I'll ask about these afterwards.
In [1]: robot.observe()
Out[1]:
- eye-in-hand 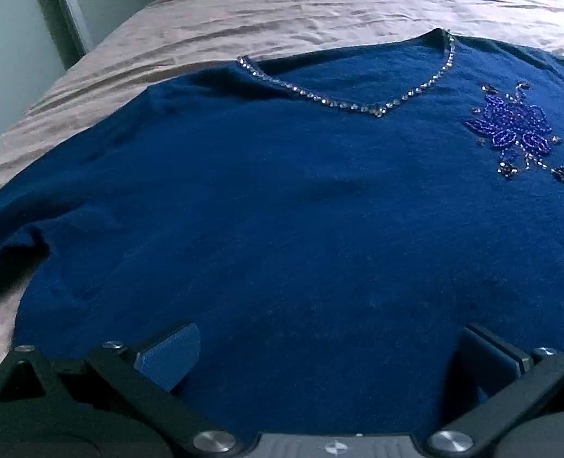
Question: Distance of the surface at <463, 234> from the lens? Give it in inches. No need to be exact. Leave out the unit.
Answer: 7

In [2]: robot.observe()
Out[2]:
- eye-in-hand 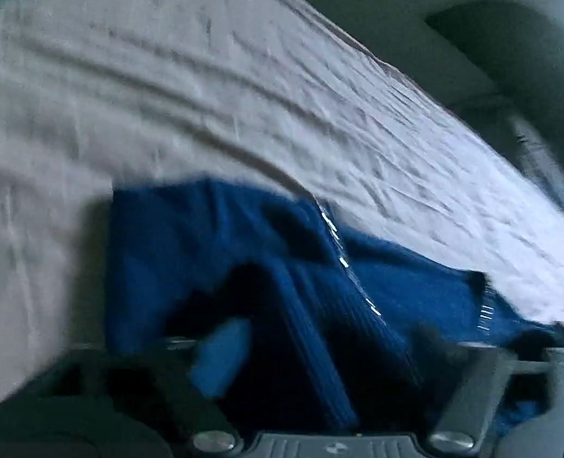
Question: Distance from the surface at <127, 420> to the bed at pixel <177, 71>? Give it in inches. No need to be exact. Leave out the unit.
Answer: 11

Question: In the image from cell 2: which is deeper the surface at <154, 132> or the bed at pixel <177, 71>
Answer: bed at pixel <177, 71>

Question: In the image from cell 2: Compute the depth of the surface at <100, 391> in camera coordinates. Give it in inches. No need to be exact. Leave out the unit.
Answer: 3

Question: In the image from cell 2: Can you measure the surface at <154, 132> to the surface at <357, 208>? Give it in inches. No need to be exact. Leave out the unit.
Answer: 7

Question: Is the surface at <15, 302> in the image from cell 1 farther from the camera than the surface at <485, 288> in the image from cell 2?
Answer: No

